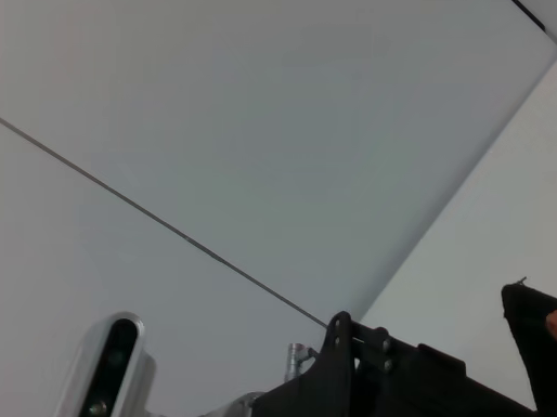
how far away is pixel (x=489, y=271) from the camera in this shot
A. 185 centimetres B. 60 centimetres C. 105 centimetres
B
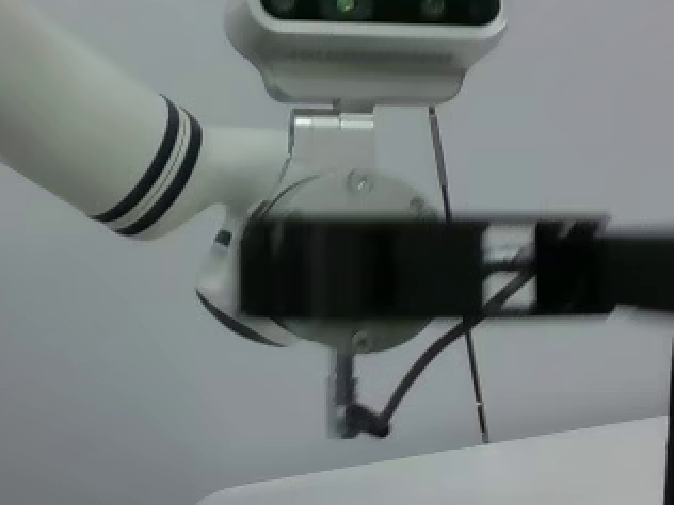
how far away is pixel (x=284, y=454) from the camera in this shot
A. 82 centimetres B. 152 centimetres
A
